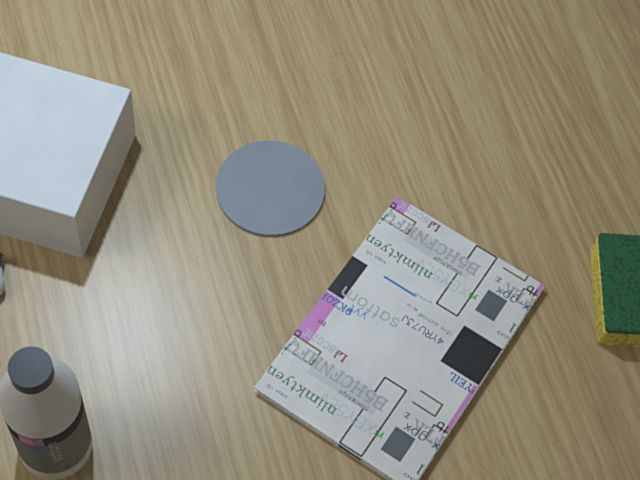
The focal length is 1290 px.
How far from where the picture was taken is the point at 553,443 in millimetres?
1042

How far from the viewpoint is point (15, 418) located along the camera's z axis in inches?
35.29

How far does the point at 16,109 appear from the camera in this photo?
106.8 centimetres

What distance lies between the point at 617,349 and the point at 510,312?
0.314 ft

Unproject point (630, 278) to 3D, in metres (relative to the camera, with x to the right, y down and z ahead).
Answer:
(0.261, 0.032, 1.081)

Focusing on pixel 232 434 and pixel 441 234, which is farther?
pixel 441 234

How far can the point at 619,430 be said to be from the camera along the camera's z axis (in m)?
1.051

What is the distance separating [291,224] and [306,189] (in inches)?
1.49

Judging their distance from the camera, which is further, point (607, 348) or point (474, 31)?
point (474, 31)

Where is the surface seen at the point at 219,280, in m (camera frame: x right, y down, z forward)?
(-0.085, 0.034, 1.088)

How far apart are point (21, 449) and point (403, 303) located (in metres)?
0.334

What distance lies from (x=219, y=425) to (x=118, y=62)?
1.196ft

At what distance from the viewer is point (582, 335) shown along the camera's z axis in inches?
42.87

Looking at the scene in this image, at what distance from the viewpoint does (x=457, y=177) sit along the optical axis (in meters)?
1.153

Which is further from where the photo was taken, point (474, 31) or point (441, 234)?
point (474, 31)

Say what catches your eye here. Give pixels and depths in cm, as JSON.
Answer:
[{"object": "coaster", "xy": [270, 188], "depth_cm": 112.9}]

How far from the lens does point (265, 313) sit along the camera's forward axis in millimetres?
1077

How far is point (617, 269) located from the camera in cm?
108.5
